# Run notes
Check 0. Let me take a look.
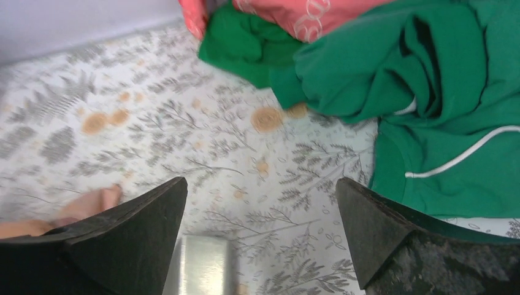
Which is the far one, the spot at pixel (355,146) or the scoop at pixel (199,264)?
spot at pixel (355,146)
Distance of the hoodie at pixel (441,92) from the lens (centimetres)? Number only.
22.7
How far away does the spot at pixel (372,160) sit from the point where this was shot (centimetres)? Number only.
29.2
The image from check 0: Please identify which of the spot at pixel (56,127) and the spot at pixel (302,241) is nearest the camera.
spot at pixel (302,241)
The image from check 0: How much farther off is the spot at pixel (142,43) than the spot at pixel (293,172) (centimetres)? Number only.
15.7
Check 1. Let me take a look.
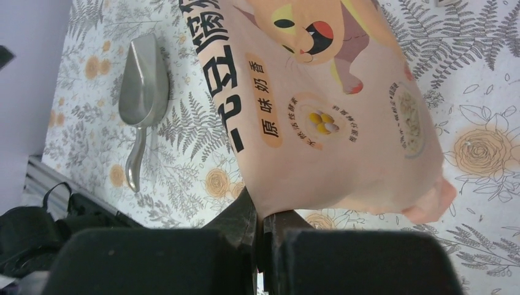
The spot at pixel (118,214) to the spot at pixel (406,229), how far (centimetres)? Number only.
43.8
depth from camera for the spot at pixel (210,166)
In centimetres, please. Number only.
36.9
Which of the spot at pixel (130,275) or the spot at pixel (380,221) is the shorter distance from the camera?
spot at pixel (130,275)
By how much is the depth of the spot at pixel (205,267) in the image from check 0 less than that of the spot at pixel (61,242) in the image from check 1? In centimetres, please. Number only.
12.5
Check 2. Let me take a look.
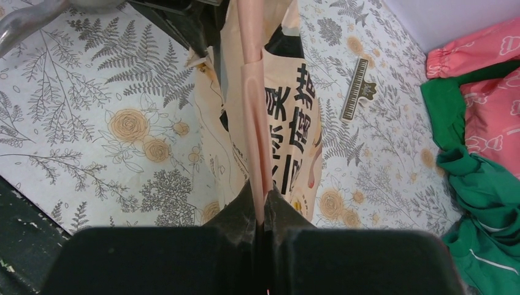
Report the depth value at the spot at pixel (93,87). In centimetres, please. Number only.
29.3
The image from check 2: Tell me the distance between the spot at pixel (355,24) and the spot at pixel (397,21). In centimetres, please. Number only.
14.7
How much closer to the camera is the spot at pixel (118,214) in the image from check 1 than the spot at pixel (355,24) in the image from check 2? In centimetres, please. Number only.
7.4
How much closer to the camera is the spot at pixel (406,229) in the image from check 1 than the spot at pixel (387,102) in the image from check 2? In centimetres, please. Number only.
25.1
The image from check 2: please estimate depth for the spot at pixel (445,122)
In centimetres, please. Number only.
55.2
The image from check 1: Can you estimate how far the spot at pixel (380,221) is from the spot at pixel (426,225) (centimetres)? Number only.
4.1
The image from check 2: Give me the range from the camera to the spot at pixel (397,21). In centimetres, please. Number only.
60.0
